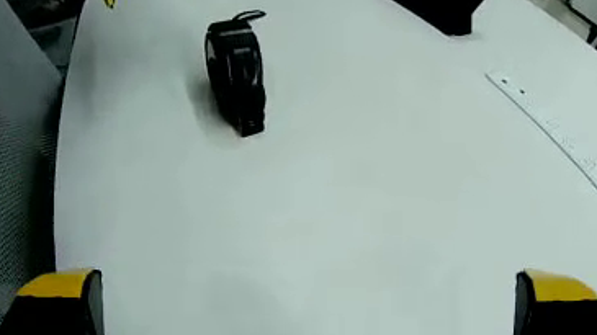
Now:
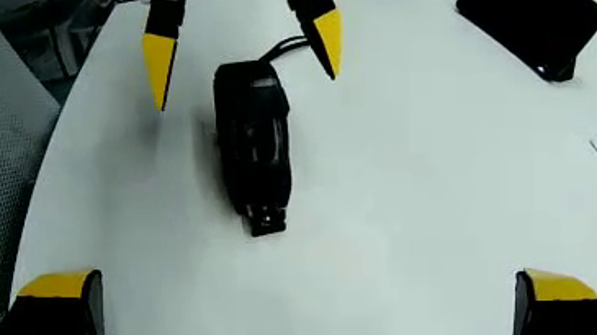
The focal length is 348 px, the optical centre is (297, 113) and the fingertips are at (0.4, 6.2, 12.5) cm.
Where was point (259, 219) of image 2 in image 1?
[246, 123]
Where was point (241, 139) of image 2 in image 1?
[233, 67]
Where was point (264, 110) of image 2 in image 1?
[245, 48]
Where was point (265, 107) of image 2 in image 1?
[246, 46]
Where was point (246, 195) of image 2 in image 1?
[235, 108]
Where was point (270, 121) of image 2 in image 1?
[252, 52]
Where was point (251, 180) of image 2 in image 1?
[239, 96]
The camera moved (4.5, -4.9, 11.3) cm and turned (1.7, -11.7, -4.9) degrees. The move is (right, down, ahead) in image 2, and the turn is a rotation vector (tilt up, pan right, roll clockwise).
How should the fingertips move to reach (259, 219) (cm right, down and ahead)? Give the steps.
In image 1: (246, 123)
Lens distortion: small
Corrected for the turn = (246, 123) rotated by (-1.7, 11.7, 4.9) degrees = (316, 132)
Shift in y = 132 - 219 = -87 px
Pixels from centre = 132 - 113 = 19 px
Depth = (focal length * move down - pixels from centre * move ahead) / shift = (348 * (-4.9) - 19 * 11.3) / (-87) = (-1705.2 - 214.7) / (-87) = -1919.9 / (-87) = 22.1 cm
Right of the camera ~ -2.5 cm
Down from the camera ~ 7.0 cm
From the fingertips = (right, down, depth) - fingertips = (-2.5, 7.0, 22.1) - (0.4, 6.2, 12.5) = (-2.9, 0.8, 9.6) cm
Between the fingers? no
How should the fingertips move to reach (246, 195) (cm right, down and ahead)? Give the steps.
In image 1: (235, 108)
Lens distortion: small
Corrected for the turn = (235, 108) rotated by (-1.7, 11.7, 4.9) degrees = (307, 116)
Shift in y = 116 - 195 = -79 px
Pixels from centre = 116 - 113 = 3 px
Depth = (focal length * move down - pixels from centre * move ahead) / shift = (348 * (-4.9) - 3 * 11.3) / (-79) = (-1705.2 - 33.9) / (-79) = -1739.1 / (-79) = 22.0 cm
Right of the camera ~ -3.4 cm
Down from the camera ~ 5.3 cm
From the fingertips = (right, down, depth) - fingertips = (-3.4, 5.3, 22.0) - (0.4, 6.2, 12.5) = (-3.8, -0.9, 9.5) cm
Between the fingers? no
